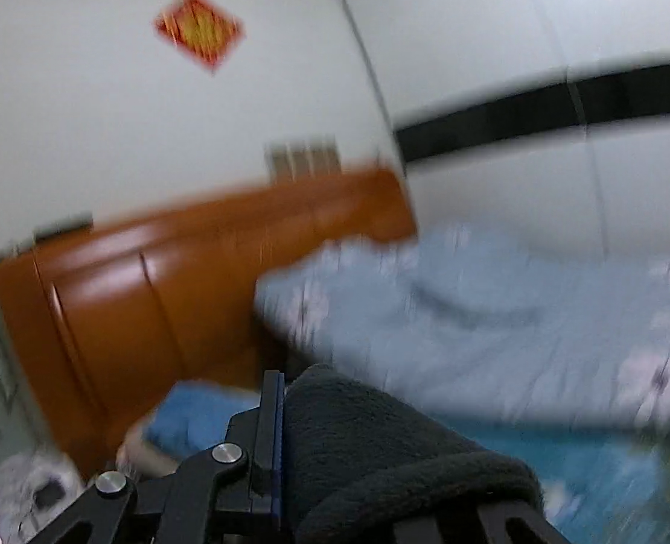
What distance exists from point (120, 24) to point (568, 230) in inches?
84.11

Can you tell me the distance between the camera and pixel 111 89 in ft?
3.28

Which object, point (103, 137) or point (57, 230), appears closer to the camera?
point (57, 230)

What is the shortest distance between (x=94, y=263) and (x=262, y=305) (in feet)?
1.59

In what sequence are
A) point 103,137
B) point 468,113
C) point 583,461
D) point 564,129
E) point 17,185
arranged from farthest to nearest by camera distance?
point 468,113 > point 564,129 > point 103,137 > point 17,185 > point 583,461

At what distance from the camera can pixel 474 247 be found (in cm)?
131.3

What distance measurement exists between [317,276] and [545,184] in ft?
4.16

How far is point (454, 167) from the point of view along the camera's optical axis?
6.028ft

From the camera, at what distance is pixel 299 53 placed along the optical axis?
166.1 centimetres

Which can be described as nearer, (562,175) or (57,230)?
(57,230)

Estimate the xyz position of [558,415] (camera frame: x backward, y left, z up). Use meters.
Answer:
(-0.545, -0.412, -0.250)

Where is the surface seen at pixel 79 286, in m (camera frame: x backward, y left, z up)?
(-0.788, 0.654, -0.034)

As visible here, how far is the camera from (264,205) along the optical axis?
125.4cm

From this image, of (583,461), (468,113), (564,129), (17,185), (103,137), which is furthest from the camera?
(468,113)

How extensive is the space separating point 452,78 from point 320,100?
699 mm

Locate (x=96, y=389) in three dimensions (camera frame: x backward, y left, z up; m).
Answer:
(-0.770, 0.605, -0.303)

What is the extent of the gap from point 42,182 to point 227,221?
0.63 m

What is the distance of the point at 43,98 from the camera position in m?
0.82

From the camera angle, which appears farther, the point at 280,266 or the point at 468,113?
the point at 468,113

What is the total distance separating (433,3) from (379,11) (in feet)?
1.13

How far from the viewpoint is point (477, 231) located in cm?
142.1

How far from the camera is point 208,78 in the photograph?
1.29m

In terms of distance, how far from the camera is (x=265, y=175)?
1457 mm
